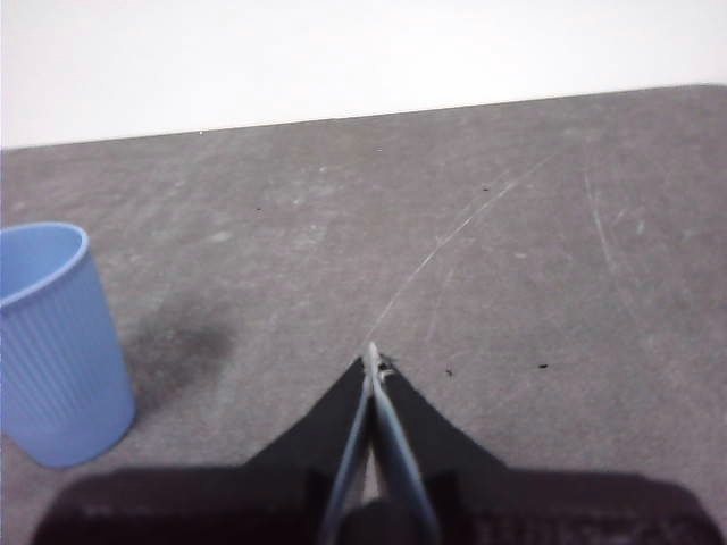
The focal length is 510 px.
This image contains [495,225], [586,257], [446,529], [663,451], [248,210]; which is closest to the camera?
[446,529]

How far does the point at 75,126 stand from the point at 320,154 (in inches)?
14.94

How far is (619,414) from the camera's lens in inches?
10.05

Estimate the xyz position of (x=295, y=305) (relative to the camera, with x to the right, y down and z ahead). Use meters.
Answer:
(-0.054, 0.025, 0.361)

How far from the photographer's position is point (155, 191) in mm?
563

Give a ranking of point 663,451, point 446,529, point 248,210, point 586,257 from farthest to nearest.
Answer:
point 248,210
point 586,257
point 663,451
point 446,529

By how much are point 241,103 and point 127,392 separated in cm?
51.8

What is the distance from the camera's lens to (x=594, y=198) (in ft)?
1.46

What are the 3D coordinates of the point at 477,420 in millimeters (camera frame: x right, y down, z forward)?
(53, 77, 261)

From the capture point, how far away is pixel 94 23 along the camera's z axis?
644 millimetres

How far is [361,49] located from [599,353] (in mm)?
518

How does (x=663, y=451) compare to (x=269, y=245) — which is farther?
(x=269, y=245)

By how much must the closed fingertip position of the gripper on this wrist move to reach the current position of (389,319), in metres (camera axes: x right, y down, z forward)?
(0.011, 0.006, 0.203)

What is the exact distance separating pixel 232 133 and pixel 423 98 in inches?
10.54

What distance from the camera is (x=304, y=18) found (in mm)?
641

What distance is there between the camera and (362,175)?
54.5cm

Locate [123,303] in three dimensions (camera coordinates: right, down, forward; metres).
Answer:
(-0.187, 0.025, 0.386)

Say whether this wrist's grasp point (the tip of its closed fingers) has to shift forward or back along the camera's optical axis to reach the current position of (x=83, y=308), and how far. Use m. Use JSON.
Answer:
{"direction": "forward", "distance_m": 0.101}

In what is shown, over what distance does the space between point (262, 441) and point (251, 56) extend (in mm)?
554

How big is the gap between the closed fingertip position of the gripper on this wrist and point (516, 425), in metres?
0.15

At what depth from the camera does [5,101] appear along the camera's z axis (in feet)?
2.30

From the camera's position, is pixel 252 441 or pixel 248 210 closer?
pixel 252 441

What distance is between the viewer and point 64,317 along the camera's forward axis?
227mm

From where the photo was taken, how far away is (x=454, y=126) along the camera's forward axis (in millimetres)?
644

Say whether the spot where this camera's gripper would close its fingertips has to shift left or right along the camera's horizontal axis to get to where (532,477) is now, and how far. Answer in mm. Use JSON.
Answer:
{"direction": "right", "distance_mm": 18}

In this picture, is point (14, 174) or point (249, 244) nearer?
point (249, 244)

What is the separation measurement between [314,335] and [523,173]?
29.0 cm
